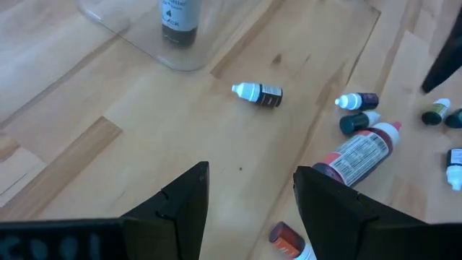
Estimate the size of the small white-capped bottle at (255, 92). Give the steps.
Physical size ≈ 4.8 cm
Edge pixels: (232, 88), (280, 98)
Size in pixels = sqrt((280 - 232)^2 + (98 - 88)^2) = 49 px
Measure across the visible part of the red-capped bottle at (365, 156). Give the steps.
Physical size ≈ 3.3 cm
Edge pixels: (351, 138), (374, 169)
Size in pixels = sqrt((374 - 351)^2 + (169 - 138)^2) = 39 px
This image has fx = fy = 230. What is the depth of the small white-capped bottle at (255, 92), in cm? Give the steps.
Distance = focal length * physical size / size in pixels = 230 * 4.8 / 49 = 22.5 cm
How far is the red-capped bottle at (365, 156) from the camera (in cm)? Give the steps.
Distance = focal length * physical size / size in pixels = 230 * 3.3 / 39 = 19.5 cm
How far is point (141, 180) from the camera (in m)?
0.186
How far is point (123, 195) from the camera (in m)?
0.179
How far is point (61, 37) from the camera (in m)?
0.212
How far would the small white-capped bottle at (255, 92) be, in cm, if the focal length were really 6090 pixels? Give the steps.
Distance = focal length * physical size / size in pixels = 6090 * 4.8 / 49 = 596.6 cm
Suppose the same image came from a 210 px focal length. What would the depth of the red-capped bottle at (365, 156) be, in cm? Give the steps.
Distance = focal length * physical size / size in pixels = 210 * 3.3 / 39 = 17.8 cm
